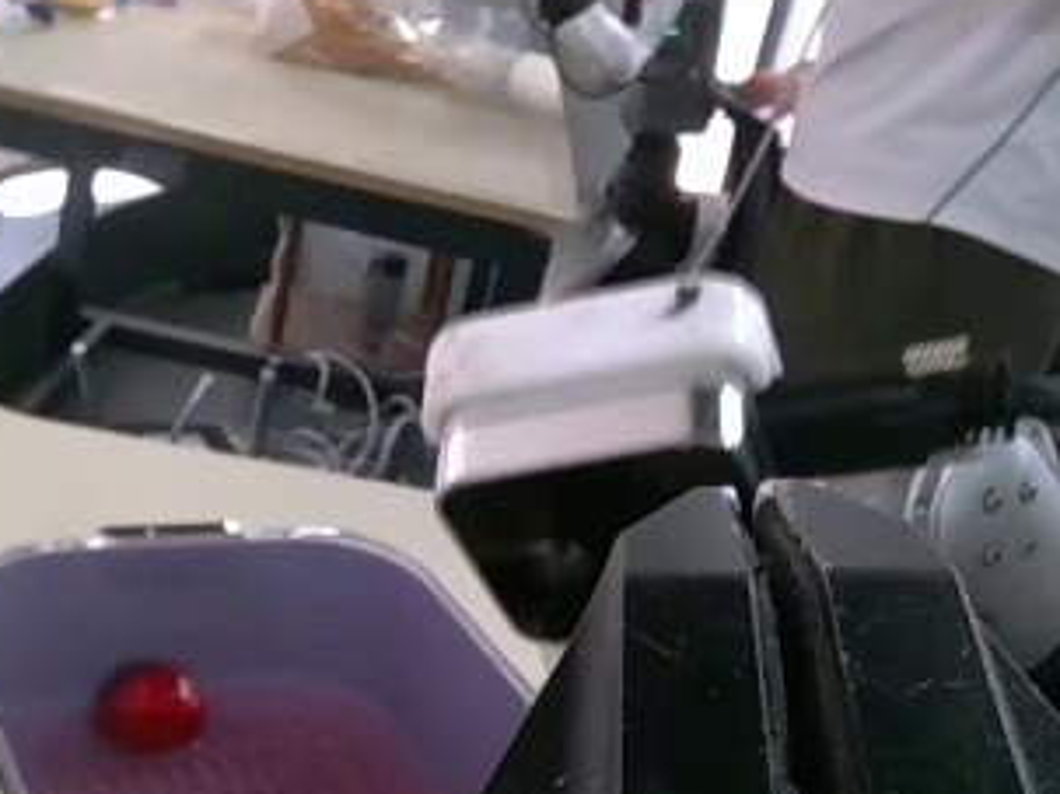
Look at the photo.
(1) Width of the single fruit seen at (148, 708) greater than 0.061 m?
Solution: no
(2) If I'm looking through this camera, how far away is the purple colander seen at (288, 774)? No need to be exact.
Solution: about 0.42 m
(3) Estimate depth: the single fruit seen at (148, 708). No need to be exact.
Solution: about 0.41 m
